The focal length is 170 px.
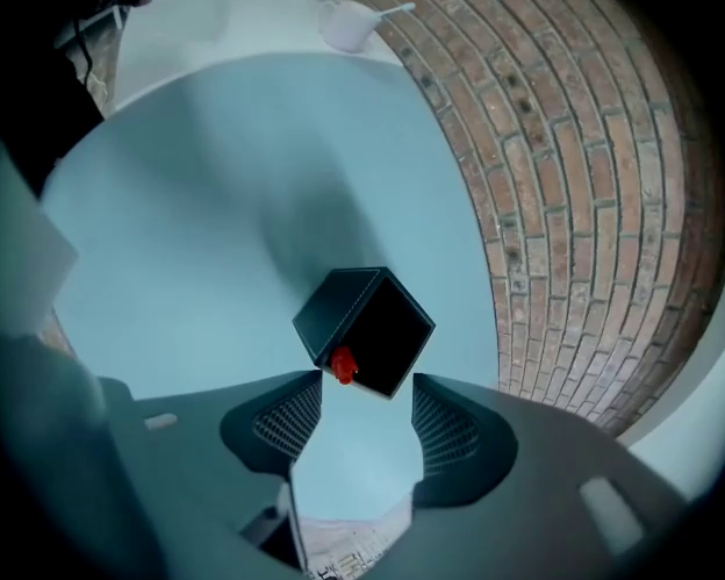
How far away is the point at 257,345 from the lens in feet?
0.614

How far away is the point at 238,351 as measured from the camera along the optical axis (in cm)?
17.7

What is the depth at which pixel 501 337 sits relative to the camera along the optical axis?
541mm

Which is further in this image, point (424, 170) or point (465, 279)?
point (465, 279)

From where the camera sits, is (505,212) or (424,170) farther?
(505,212)

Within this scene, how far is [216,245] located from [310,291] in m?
0.121

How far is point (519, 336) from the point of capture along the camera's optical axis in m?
0.472

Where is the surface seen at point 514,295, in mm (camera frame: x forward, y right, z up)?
(431, 457, -18)

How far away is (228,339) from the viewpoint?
0.170 metres

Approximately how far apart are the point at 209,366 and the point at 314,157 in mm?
293

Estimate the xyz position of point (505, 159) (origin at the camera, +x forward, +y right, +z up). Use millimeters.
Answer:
(265, 315, 286)

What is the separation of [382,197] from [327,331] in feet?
0.750

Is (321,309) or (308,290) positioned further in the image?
(308,290)

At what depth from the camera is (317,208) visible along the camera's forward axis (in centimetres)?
20.9

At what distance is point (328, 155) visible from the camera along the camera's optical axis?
0.205 meters

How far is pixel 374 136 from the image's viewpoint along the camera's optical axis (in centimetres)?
23.6

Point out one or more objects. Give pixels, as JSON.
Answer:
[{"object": "marker", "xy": [343, 366]}, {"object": "light blue table", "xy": [165, 224]}, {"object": "pen holder", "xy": [366, 331]}]

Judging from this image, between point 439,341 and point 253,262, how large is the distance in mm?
374
